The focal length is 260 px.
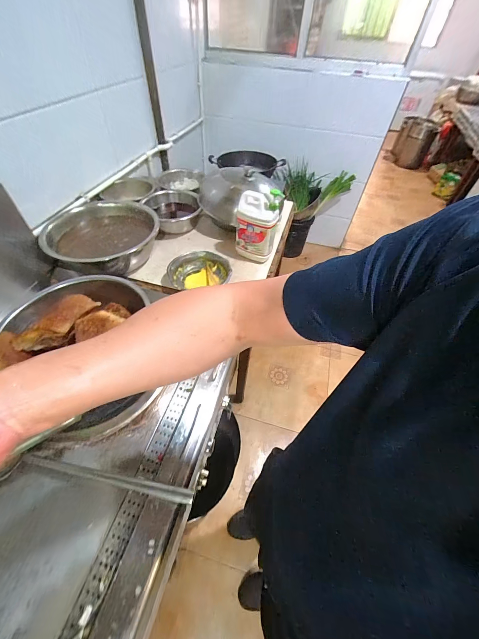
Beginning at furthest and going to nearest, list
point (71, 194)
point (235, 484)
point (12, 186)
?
point (71, 194), point (12, 186), point (235, 484)

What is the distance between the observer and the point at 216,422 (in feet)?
2.60

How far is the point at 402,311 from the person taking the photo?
197 millimetres

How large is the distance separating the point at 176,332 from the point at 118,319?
1.332ft

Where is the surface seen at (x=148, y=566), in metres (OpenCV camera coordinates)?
(-0.166, 0.452, 0.475)

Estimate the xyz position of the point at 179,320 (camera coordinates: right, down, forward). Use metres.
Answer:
(-0.062, 0.001, 0.268)

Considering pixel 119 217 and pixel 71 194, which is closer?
pixel 119 217

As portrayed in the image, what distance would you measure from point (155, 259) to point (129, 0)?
1.12 meters

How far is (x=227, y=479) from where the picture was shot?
1070 mm

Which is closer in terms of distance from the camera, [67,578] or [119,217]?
[67,578]

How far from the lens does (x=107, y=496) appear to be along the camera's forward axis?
1.852 ft

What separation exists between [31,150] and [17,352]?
1.38 meters

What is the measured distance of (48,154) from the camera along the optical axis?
1.42m

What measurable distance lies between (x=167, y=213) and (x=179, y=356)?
118.9cm

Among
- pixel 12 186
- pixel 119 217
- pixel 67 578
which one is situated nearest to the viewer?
pixel 67 578

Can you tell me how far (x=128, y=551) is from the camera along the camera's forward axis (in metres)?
0.48

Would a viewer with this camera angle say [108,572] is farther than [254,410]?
No

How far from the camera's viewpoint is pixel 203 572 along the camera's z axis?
3.360 ft

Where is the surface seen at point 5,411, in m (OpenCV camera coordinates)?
(-0.196, 0.077, 0.217)

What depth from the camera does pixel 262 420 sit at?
4.843 feet

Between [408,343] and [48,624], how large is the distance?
72.5 centimetres

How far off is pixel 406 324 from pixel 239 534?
127.3cm

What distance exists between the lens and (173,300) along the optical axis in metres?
0.28
